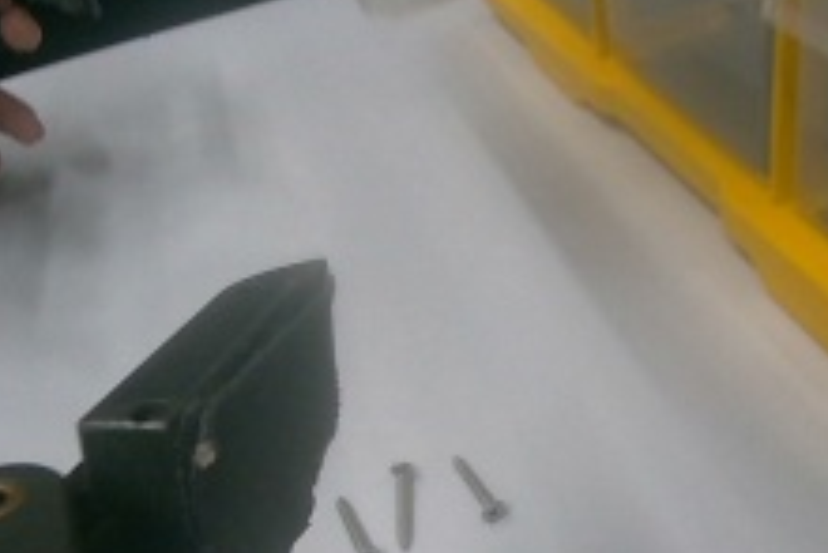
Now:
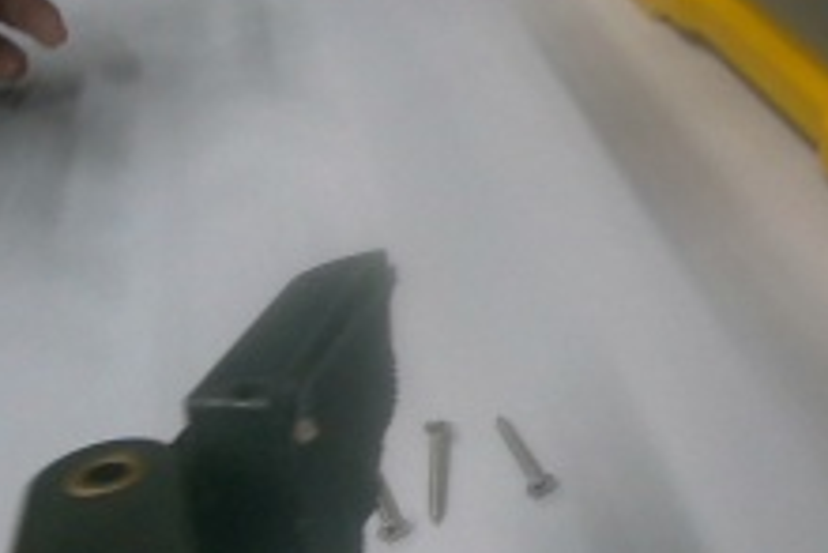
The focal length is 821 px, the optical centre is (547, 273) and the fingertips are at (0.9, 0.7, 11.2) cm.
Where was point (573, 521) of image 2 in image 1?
[525, 543]
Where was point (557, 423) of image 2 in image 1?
[504, 457]
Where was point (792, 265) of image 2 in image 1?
[700, 314]
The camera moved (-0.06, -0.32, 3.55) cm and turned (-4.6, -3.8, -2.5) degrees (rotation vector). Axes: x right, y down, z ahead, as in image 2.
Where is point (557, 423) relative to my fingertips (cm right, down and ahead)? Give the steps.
In image 1: (504, 457)
Lens distortion: small
With the camera's turn undone = (504, 457) rotated by (4.6, 3.8, 2.5) degrees = (552, 388)
Disparity in y = 388 - 423 = -35 px
Pixels from centre = 388 - 273 = 115 px
Depth = (focal length * move down - pixels from centre * move ahead) / disparity = (821 * (-0.32) - 115 * 3.55) / (-35) = (-262.72 - 408.25) / (-35) = -670.97 / (-35) = 19.2 cm
Right of the camera = (x - centre x) * depth / focal length = (557 - 547) * 19.2 / 821 = 0.2 cm
Down from the camera = (y - centre y) * depth / focal length = (423 - 273) * 19.2 / 821 = 3.5 cm
Offset = (right, down, depth) - fingertips = (0.2, 3.5, 19.2) - (0.9, 0.7, 11.2) = (-0.7, 2.8, 8.0) cm
If I closed now, would that point be between the fingertips? no
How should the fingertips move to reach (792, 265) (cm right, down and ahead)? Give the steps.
In image 1: (700, 314)
Lens distortion: small
With the camera's turn undone = (700, 314) rotated by (4.6, 3.8, 2.5) degrees = (756, 256)
Disparity in x = 756 - 792 = -36 px
Pixels from centre = 756 - 547 = 209 px
Depth = (focal length * move right - pixels from centre * move ahead) / disparity = (821 * (-0.06) - 209 * 3.55) / (-36) = (-49.26 - 741.95) / (-36) = -791.21 / (-36) = 22.0 cm
Right of the camera = (x - centre x) * depth / focal length = (792 - 547) * 22.0 / 821 = 6.6 cm
Down from the camera = (y - centre y) * depth / focal length = (265 - 273) * 22.0 / 821 = -0.2 cm
Offset = (right, down, depth) - fingertips = (6.6, -0.2, 22.0) - (0.9, 0.7, 11.2) = (5.7, -0.9, 10.8) cm
If I closed now, would that point be between the fingertips? no
